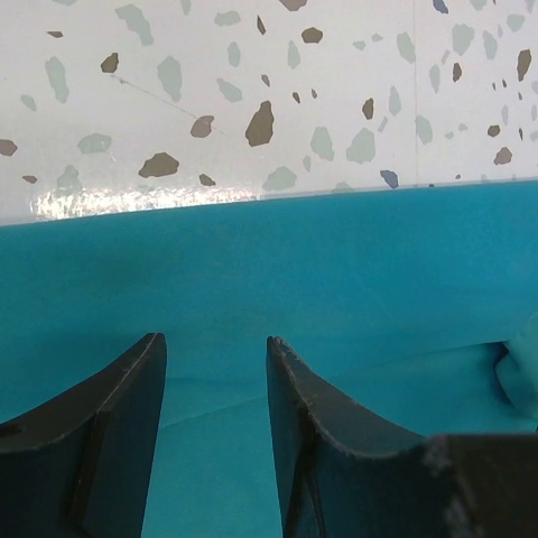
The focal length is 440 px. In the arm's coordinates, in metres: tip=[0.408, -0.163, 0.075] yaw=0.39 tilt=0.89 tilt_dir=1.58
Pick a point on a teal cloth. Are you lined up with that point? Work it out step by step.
Teal cloth: pixel (400, 290)
Where the gripper would land, going straight down: (164, 320)
Error right in the picture ≈ 0.145 m
Error up in the picture ≈ 0.009 m
Picture right, in the arm's axes = (cos(yaw), sin(yaw)) = (cos(0.39), sin(0.39)) = (0.925, 0.380)
Picture up, in the arm's axes = (-sin(yaw), cos(yaw)) = (-0.380, 0.925)
Move = error right * picture right + error up * picture up = 0.145 * (0.925, 0.380) + 0.009 * (-0.380, 0.925) = (0.131, 0.063) m
Goal = tip + move = (0.408, -0.163) + (0.131, 0.063) = (0.539, -0.100) m
Length of the move = sqrt(0.131^2 + 0.063^2) = 0.145 m
Lined up (within 0.02 m)? 0.145 >= 0.02, so no
